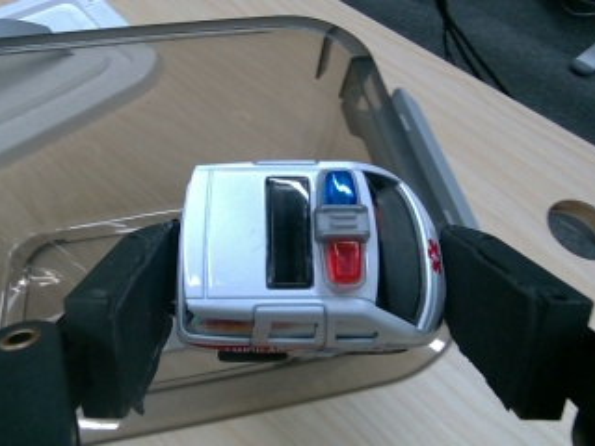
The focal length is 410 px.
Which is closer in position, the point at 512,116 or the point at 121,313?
the point at 121,313

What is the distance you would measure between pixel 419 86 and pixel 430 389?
25.5 cm

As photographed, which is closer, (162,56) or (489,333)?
(489,333)

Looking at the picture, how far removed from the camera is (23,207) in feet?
0.886

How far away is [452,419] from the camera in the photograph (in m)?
0.229

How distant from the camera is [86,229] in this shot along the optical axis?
0.869ft

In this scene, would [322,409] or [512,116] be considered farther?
[512,116]

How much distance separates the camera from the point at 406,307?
87 mm

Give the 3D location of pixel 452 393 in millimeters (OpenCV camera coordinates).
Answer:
(88, 97, 236)

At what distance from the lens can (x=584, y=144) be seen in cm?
34.8

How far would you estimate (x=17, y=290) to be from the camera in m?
0.240

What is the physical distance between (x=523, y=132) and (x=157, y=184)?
29.9 cm

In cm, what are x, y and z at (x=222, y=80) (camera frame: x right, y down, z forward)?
(-4.0, -7.5, 21.0)

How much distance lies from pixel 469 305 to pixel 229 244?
5.0cm

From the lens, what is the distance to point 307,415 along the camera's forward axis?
223mm

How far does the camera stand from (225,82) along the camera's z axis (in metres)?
0.211

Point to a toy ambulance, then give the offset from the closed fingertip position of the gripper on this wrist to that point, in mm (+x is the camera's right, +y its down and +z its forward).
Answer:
(309, 253), offset (1, 0, -29)

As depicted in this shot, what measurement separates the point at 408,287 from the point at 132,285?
56mm

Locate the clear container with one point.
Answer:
(158, 112)
